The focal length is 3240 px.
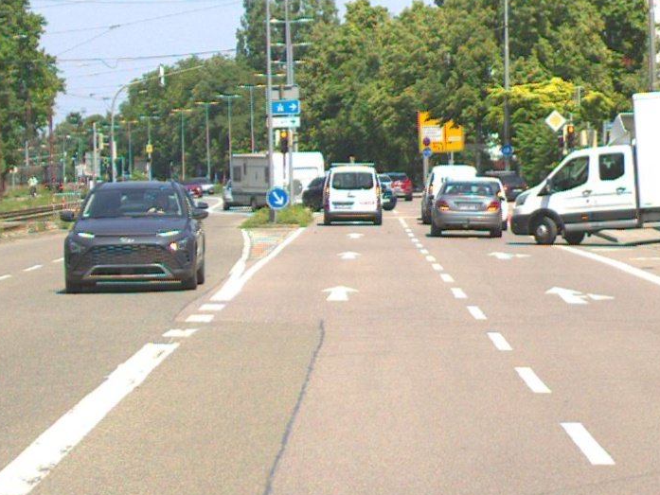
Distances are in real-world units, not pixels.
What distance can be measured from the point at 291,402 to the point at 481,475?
5.56 meters

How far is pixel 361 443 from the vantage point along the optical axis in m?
18.1

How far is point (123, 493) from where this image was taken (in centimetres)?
1533

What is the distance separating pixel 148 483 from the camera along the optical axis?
15835mm

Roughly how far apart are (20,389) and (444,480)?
7504 mm

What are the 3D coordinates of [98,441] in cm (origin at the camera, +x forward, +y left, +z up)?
(1831, 130, -109)

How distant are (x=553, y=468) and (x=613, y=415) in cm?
396

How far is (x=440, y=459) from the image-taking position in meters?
17.1

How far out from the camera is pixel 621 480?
1598 cm

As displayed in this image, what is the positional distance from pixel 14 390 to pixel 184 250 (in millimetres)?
20246

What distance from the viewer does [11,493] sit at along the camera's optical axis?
50.2 ft

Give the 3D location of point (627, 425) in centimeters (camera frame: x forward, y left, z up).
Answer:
(1973, -181, -108)

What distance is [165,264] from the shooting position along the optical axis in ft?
142

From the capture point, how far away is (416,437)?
1849 centimetres

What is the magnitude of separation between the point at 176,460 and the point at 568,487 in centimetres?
254

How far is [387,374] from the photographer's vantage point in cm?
2484

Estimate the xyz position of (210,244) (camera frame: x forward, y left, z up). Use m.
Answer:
(43.56, 1.60, 0.04)
